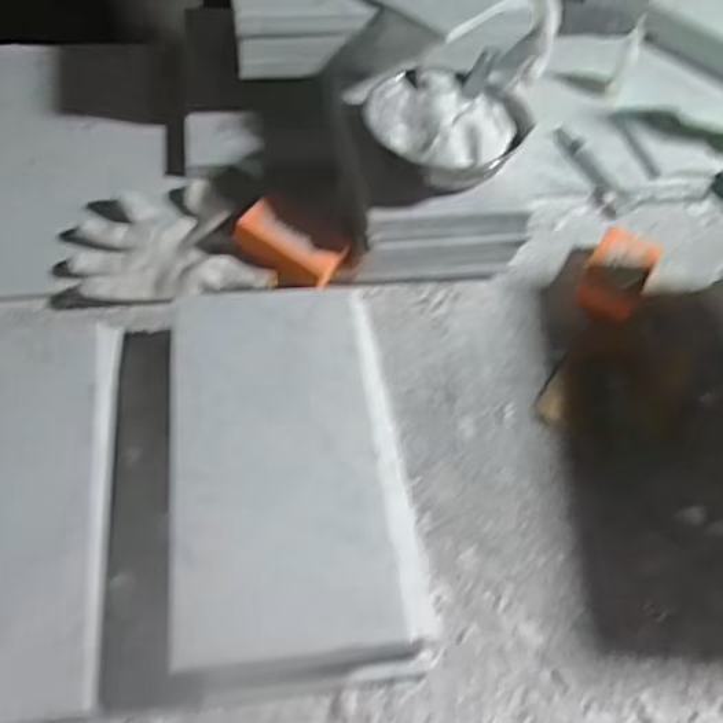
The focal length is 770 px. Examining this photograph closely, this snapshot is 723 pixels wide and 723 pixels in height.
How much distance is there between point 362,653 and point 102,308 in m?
0.383

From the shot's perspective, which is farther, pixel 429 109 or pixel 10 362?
pixel 429 109

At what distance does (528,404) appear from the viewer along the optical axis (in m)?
0.669

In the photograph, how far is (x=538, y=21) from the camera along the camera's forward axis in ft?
2.642

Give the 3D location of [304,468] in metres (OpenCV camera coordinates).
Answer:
(-0.041, 0.077, 0.557)

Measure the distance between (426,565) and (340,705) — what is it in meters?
0.114

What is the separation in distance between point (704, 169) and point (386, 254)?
1.429 ft

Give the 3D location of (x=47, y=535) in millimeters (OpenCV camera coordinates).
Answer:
(-215, 119, 527)

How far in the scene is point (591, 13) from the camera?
143.8cm

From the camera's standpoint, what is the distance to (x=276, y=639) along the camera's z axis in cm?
51.6

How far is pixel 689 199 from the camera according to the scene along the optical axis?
874 mm

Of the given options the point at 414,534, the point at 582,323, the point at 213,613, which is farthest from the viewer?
the point at 582,323

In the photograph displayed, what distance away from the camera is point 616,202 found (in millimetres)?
851

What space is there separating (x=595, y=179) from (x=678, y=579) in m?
0.461

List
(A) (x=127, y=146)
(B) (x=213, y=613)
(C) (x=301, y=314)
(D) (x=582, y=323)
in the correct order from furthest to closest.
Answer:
(A) (x=127, y=146)
(D) (x=582, y=323)
(C) (x=301, y=314)
(B) (x=213, y=613)

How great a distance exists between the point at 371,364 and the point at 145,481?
0.202 metres

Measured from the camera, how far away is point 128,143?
824mm

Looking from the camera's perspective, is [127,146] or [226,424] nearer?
[226,424]

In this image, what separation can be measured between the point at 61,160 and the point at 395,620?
0.578 meters

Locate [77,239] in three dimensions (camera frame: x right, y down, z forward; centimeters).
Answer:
(-26.6, -11.4, 72.0)

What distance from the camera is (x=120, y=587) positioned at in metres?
0.541

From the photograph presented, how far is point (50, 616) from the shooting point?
1.641 ft

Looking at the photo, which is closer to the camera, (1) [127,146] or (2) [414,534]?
(2) [414,534]
